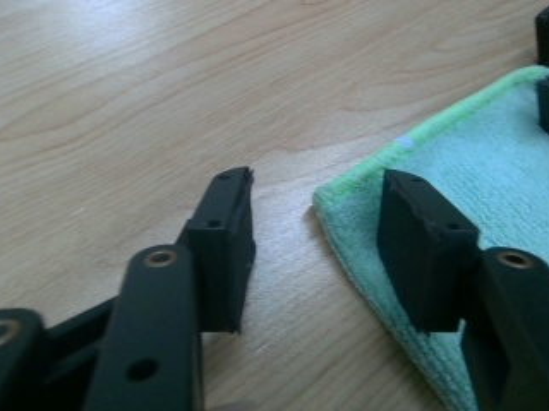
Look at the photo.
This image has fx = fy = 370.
Give the depth of the cloth at [548, 197] relative to the camera. Measure in mm. Format: JSON
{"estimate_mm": 105}

Give the depth of the spot at pixel [242, 60] relative to the camera. Measure in mm. Format: JSON
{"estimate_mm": 138}

Give the depth of the spot at pixel [337, 379] relative to the camera. Measure in mm. Format: JSON
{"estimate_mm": 95}

Give the depth of the spot at pixel [443, 211] relative to the camera. Measure in mm. Format: JSON
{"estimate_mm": 75}

